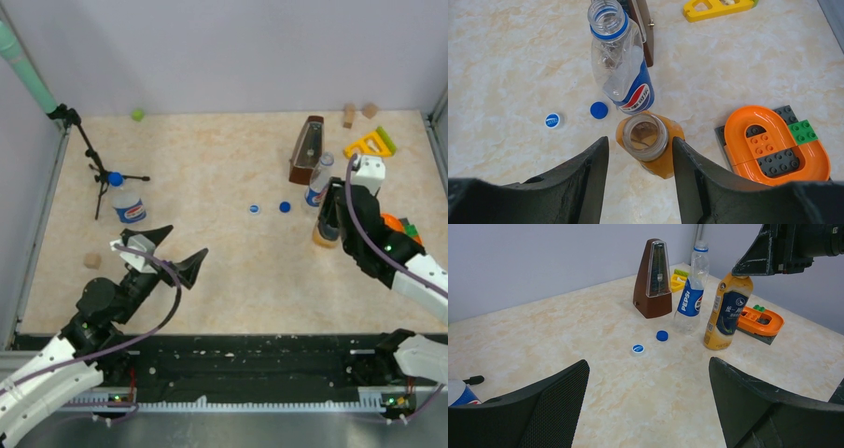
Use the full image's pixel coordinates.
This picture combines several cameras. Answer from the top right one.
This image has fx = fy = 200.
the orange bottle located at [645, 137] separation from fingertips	0.9 centimeters
